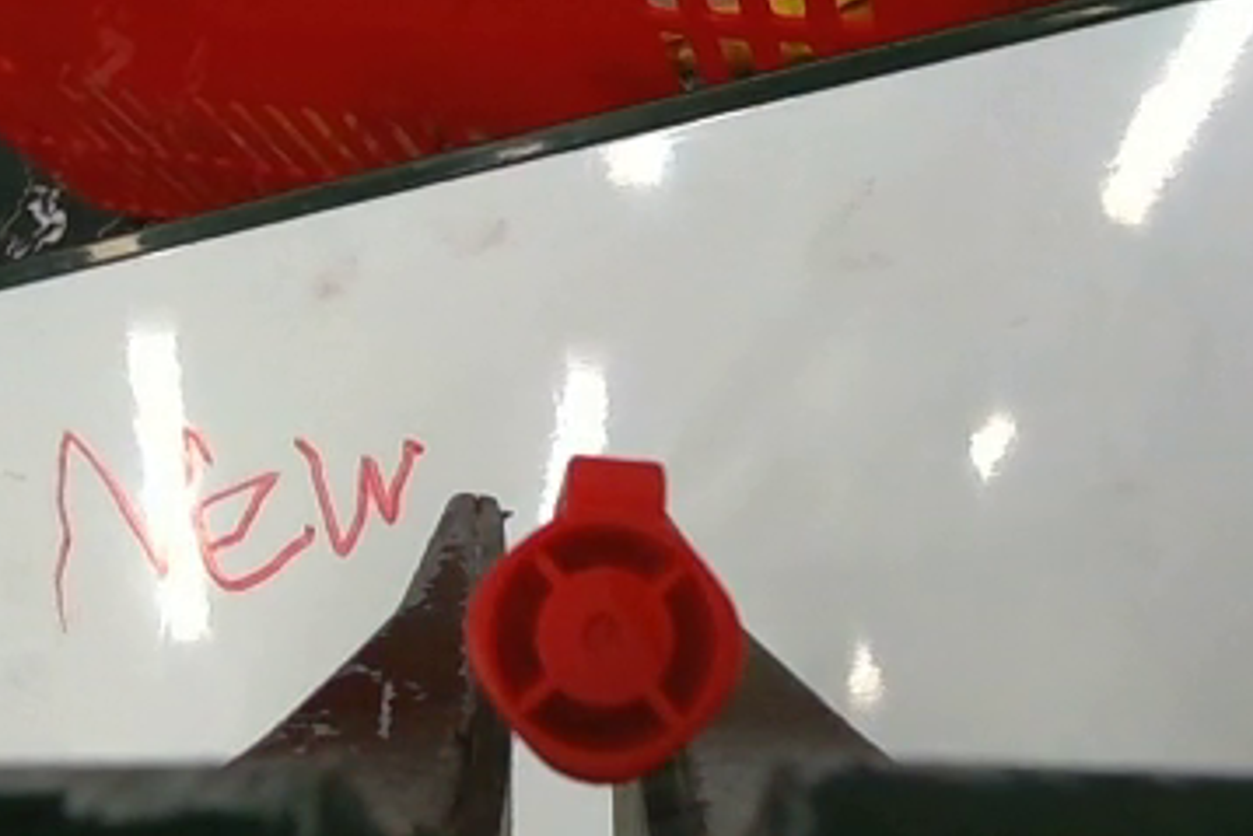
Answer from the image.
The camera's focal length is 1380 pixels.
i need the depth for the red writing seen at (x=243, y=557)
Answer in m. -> 0.282 m
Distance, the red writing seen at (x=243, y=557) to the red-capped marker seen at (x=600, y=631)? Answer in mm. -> 218 mm
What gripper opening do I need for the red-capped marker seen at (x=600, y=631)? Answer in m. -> 0.015 m
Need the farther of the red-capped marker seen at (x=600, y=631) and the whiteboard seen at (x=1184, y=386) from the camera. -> the whiteboard
